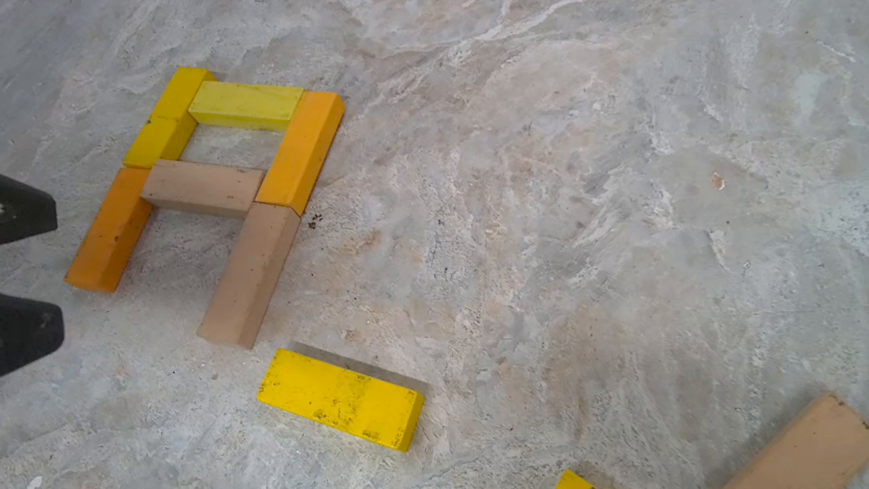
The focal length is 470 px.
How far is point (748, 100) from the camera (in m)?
0.315
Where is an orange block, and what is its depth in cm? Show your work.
Pixel: (120, 220)
Edges: (86, 289), (147, 169)
Size in the image = sqrt((147 - 86)^2 + (289 - 169)^2) = 135 px
Actual size: about 9.1 cm
Distance = focal length * actual size / size in the image = 470 * 9.1 / 135 = 31.7 cm
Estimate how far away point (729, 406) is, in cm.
24.6
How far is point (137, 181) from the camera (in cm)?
35.3
